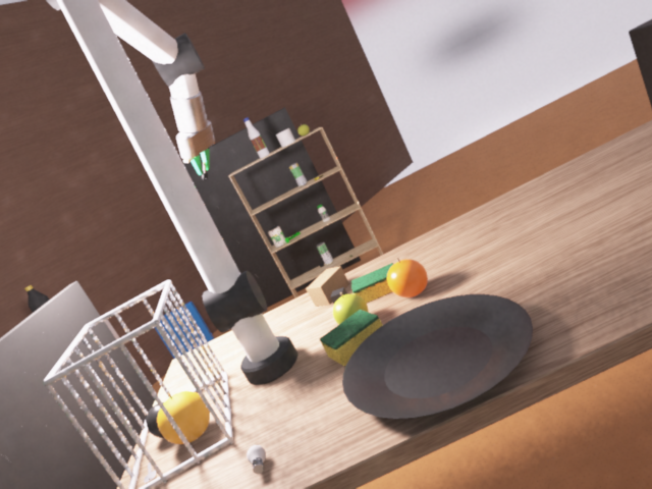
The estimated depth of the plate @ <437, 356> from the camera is 66.0 cm.
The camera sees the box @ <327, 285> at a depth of 100.5 cm.
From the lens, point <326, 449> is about 59.3 cm away.
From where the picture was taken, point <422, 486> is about 145.1 cm away.
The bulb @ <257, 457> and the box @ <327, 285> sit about 44.6 cm from each other.
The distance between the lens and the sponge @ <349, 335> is 75.2 cm.
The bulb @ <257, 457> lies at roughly 60.9 cm from the camera.
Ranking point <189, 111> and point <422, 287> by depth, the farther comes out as point <189, 111>.
